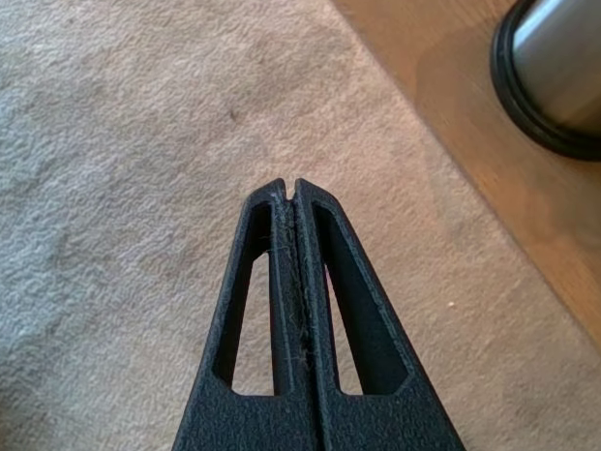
Prompt: How far is point (484,259) from where the picture was taken, in cm?
Response: approximately 73.5 cm

Prompt: Give me the range from the camera to point (45,175). Answer in cm.
Response: approximately 70.5 cm

Prompt: how about point (356,146), is it farther than 110 cm from the camera
Reply YES or NO.
Response: NO

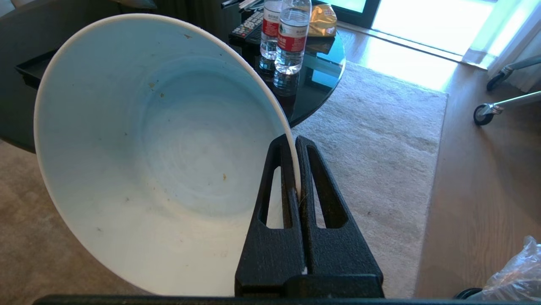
Prompt: How far is point (488,42) from where the picture was taken, in cm?
Response: approximately 156.3 cm

Prompt: Give me the range from the camera to point (434,137). Answer in cm.
Response: approximately 120.4 cm

Prompt: how about point (453,64), is it farther than 80 cm from the camera
Reply YES or NO.
Response: YES

